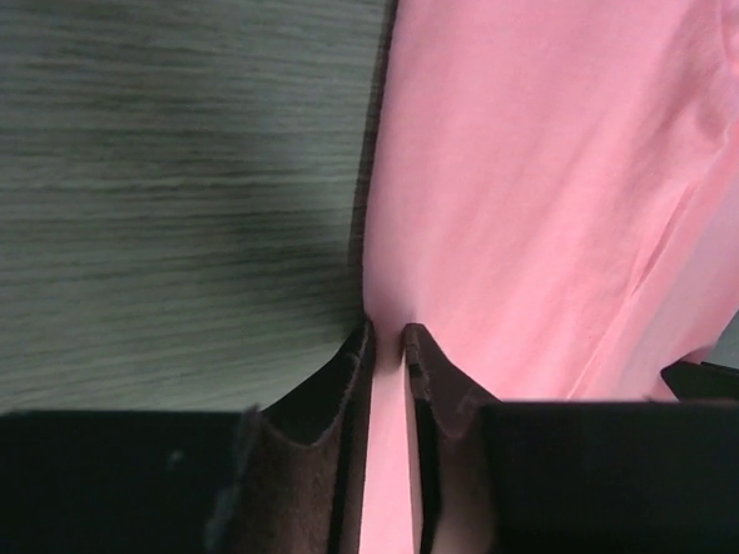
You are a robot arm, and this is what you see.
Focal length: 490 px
The pink cloth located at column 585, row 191, left of the hand or right of it?
right
Estimate how much forward motion is left before the fingertips draw level with the pink cloth. I need it in centimeters.
4.2
